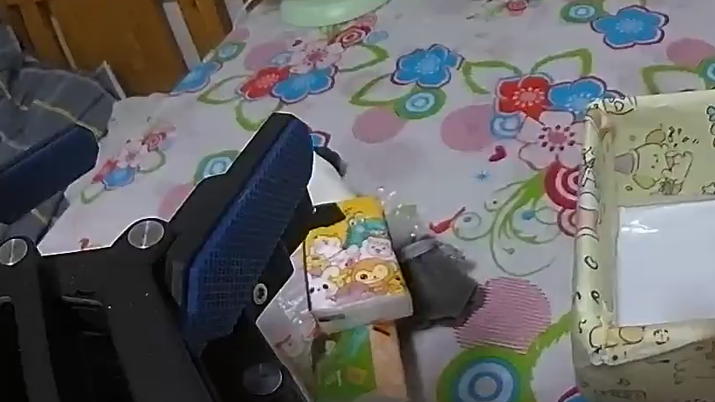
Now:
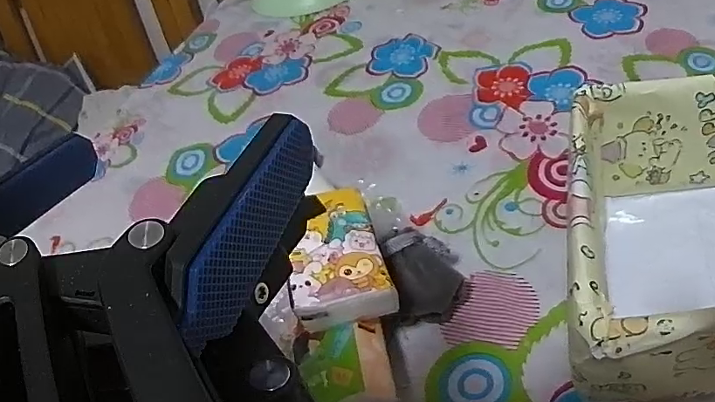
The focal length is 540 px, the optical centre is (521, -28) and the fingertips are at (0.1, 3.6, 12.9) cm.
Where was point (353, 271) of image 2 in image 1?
[369, 276]
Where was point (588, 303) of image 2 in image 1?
[588, 311]
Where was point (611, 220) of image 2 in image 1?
[624, 229]
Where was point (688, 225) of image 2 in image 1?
[701, 235]
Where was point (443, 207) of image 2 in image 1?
[461, 215]
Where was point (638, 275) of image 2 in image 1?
[649, 284]
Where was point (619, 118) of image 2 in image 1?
[631, 130]
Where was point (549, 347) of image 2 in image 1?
[558, 352]
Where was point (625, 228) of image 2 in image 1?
[638, 237]
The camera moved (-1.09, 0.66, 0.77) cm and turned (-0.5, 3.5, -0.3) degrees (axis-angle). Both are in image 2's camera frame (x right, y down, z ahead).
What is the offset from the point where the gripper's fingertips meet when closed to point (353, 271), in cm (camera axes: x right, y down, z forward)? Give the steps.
Same point in image 1: (369, 276)
Lens distortion: significant, but it mostly cancels in the depth
Corrected for the turn = (369, 276) rotated by (0.5, -3.5, 0.3) degrees = (332, 275)
Disparity in x = 332 - 353 = -21 px
Pixels from centre = 332 - 521 = -189 px
Depth = (focal length * move right - pixels from centre * move ahead) / disparity = (540 * (-1.09) - (-189) * 0.77) / (-21) = (-588.6 - (-145.53)) / (-21) = -443.07 / (-21) = 21.1 cm
Right of the camera: about -7.7 cm
Down from the camera: about 13.7 cm
From the fingertips = (right, down, depth) - fingertips = (-7.7, 13.7, 21.1) - (0.1, 3.6, 12.9) = (-7.8, 10.1, 8.2) cm
Between the fingers? no
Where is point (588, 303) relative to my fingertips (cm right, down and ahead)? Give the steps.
Same point in image 1: (588, 311)
Lens distortion: significant, but it mostly cancels in the depth
Corrected for the turn = (588, 311) rotated by (0.5, -3.5, 0.3) degrees = (553, 303)
Disparity in x = 553 - 588 = -35 px
Pixels from centre = 553 - 521 = 32 px
Depth = (focal length * move right - pixels from centre * move ahead) / disparity = (540 * (-1.09) - 32 * 0.77) / (-35) = (-588.6 - 24.64) / (-35) = -613.24 / (-35) = 17.5 cm
Right of the camera: about 2.6 cm
Down from the camera: about 12.5 cm
From the fingertips = (right, down, depth) - fingertips = (2.6, 12.5, 17.5) - (0.1, 3.6, 12.9) = (2.5, 8.9, 4.6) cm
Between the fingers? no
